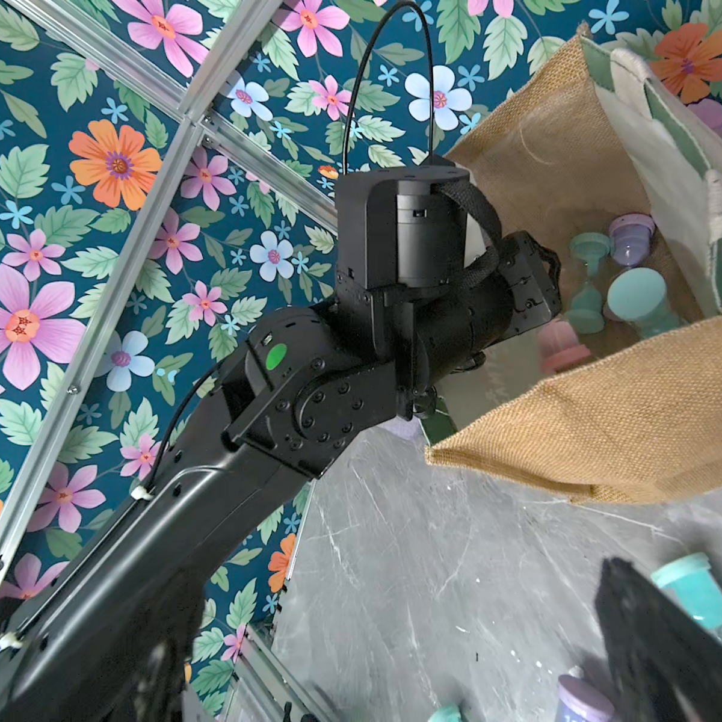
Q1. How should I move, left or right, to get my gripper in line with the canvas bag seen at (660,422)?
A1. Right, I think.

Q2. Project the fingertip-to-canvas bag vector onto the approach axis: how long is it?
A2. Close to 145 mm.

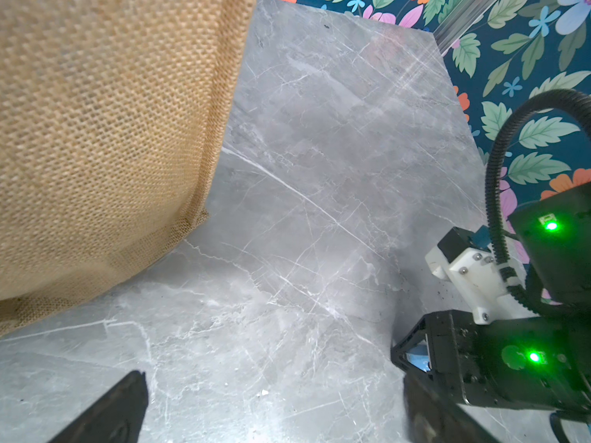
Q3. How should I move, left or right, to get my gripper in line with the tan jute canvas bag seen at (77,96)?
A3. Left, I think.

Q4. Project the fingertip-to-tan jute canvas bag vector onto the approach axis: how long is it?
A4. Close to 26 mm.

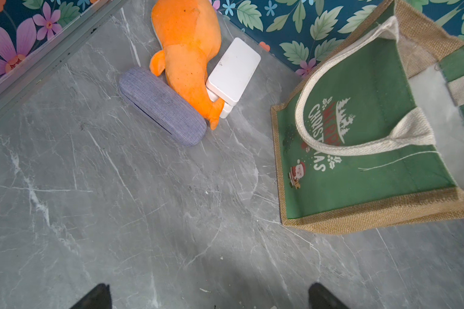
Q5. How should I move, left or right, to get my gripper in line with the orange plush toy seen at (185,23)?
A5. Left, I think.

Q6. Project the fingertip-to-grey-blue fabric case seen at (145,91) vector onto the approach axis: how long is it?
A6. Close to 283 mm.

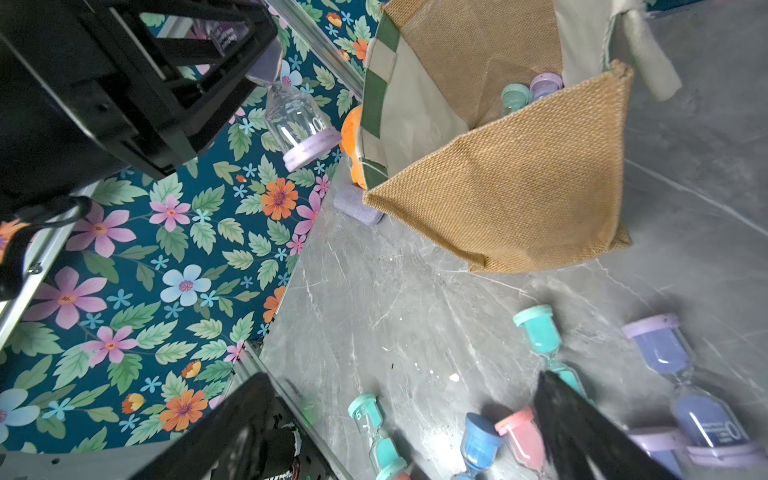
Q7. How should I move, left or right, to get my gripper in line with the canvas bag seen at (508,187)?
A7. Right, I think.

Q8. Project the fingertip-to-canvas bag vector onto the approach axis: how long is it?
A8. Close to 151 mm.

